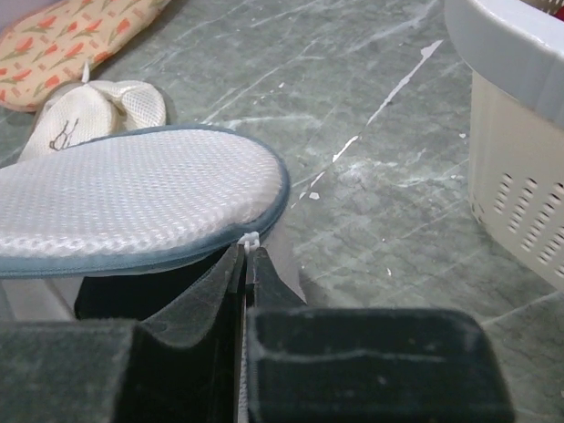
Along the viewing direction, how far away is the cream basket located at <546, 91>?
approximately 10.8 centimetres
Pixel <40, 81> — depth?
approximately 49.1 centimetres
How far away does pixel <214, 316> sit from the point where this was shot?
approximately 8.0 centimetres
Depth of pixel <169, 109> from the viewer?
approximately 43.0 centimetres
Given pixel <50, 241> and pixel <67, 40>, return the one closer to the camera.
pixel <50, 241>
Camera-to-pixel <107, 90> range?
approximately 43.7 centimetres
